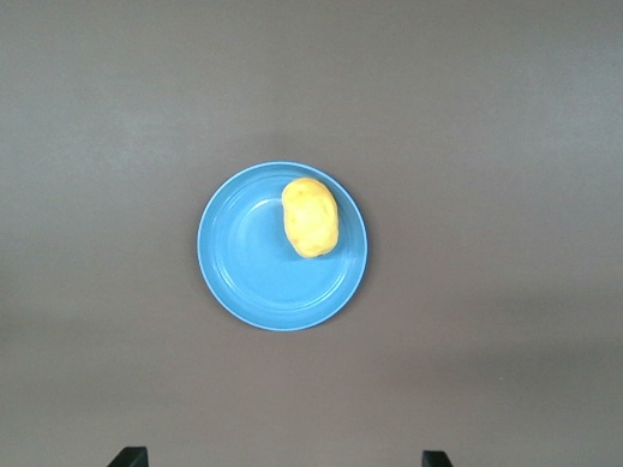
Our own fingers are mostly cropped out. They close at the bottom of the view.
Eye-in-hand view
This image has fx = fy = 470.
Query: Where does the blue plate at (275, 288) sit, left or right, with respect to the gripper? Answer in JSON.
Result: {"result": "left"}
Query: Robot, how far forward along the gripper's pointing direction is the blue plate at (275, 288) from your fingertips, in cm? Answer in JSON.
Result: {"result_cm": 41.4}
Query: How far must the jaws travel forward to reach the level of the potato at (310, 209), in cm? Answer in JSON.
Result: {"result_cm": 35.7}
